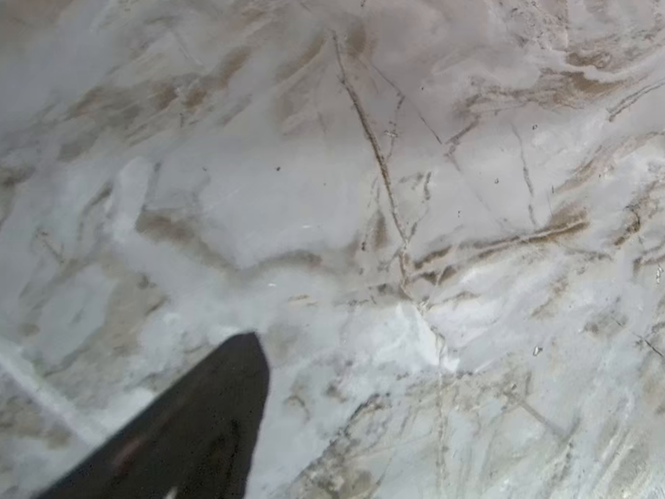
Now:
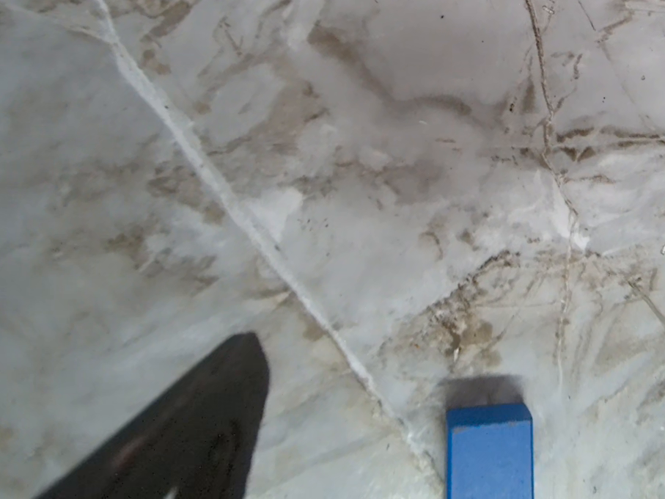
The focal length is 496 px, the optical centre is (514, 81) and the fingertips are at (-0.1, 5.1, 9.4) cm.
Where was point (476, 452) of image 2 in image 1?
out of view
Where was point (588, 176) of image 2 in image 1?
[451, 296]
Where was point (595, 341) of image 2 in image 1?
[477, 460]
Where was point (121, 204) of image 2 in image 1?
out of view
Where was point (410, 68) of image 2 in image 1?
[252, 231]
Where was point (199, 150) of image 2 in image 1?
[33, 375]
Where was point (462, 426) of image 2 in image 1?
out of view
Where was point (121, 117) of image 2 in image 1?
out of view
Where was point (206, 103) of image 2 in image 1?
[33, 323]
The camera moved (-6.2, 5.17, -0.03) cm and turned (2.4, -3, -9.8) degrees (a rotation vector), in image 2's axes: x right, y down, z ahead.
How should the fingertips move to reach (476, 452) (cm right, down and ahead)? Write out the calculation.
Same point in image 1: out of view, so can't triangulate
Estimated depth ≈ 16.9 cm
Right of the camera ≈ -1.3 cm
Down from the camera ≈ 11.8 cm
Offset = (right, down, depth) − fingertips = (-1.3, 11.8, 16.9) − (-0.1, 5.1, 9.4) = (-1.2, 6.7, 7.5) cm
Between the fingers? no
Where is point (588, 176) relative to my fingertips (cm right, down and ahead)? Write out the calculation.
Same point in image 1: (451, 296)
Lens distortion: small
With the camera's turn undone = (451, 296) rotated by (-2.4, 3, 9.8) degrees = (438, 307)
Disparity in x = 438 − 588 = -150 px
Pixels from centre = 438 − 514 = -76 px
Depth = (focal length × move right − pixels from centre × move ahead) / disparity = (496 × (-6.2) − (-76) × (-0.03)) / (-150) = (-3075.2 − 2.28) / (-150) = -3077.48 / (-150) = 20.5 cm
Right of the camera ≈ 3.1 cm
Down from the camera ≈ 3.7 cm
Offset = (right, down, depth) − fingertips = (3.1, 3.7, 20.5) − (-0.1, 5.1, 9.4) = (3.2, -1.4, 11.1) cm
Between the fingers? no
